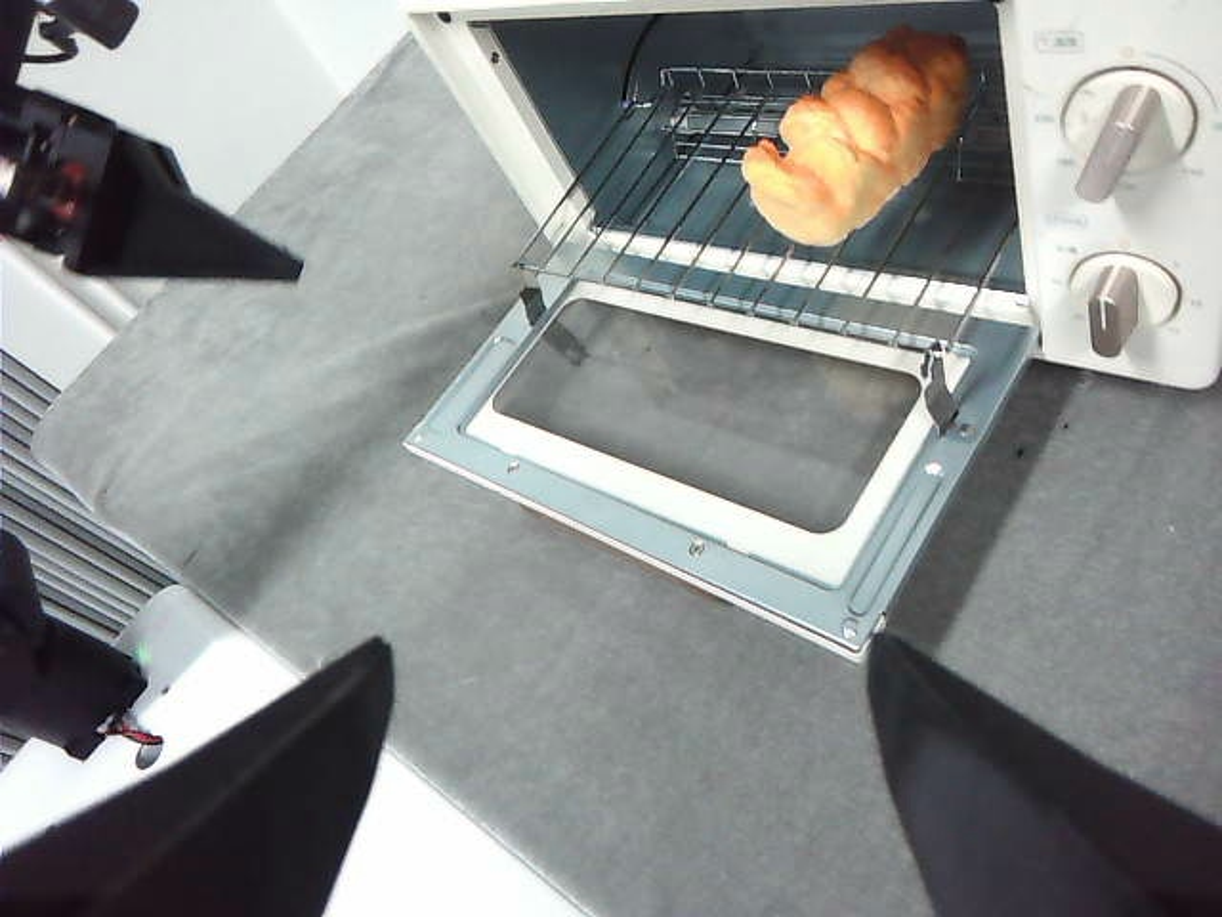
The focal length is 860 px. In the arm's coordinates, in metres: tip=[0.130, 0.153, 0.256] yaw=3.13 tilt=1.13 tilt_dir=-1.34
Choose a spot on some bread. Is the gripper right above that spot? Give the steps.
Bread: pixel (860, 138)
Spot straight below the gripper: below the picture
Error right in the picture ≈ 0.051 m
Error up in the picture ≈ 0.280 m
Picture right, in the arm's axes = (cos(yaw), sin(yaw)) = (cos(3.13), sin(3.13)) = (-1.000, 0.012)
Picture up, in the arm's axes = (-sin(yaw), cos(yaw)) = (-0.012, -1.000)
Move = error right · picture right + error up · picture up = 0.051 · (-1.000, 0.012) + 0.280 · (-0.012, -1.000) = (-0.054, -0.279) m
Goal = tip + move = (0.130, 0.153) + (-0.054, -0.279) = (0.076, -0.126) m
Distance to move = √((-0.054)² + (-0.279)²) = 0.284 m
Lined up (within 0.02 m)? 0.284 ≥ 0.02, so no
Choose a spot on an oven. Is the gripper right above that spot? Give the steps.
Oven: pixel (745, 405)
Spot straight below the gripper: below the picture
Error right in the picture ≈ -0.043 m
Error up in the picture ≈ 0.263 m
Picture right, in the arm's axes = (cos(yaw), sin(yaw)) = (cos(3.13), sin(3.13)) = (-1.000, 0.012)
Picture up, in the arm's axes = (-sin(yaw), cos(yaw)) = (-0.012, -1.000)
Move = error right · picture right + error up · picture up = -0.043 · (-1.000, 0.012) + 0.263 · (-0.012, -1.000) = (0.040, -0.264) m
Goal = tip + move = (0.130, 0.153) + (0.040, -0.264) = (0.170, -0.111) m
Distance to move = √(0.040² + (-0.264)²) = 0.267 m
Lined up (within 0.02 m)? 0.267 ≥ 0.02, so no
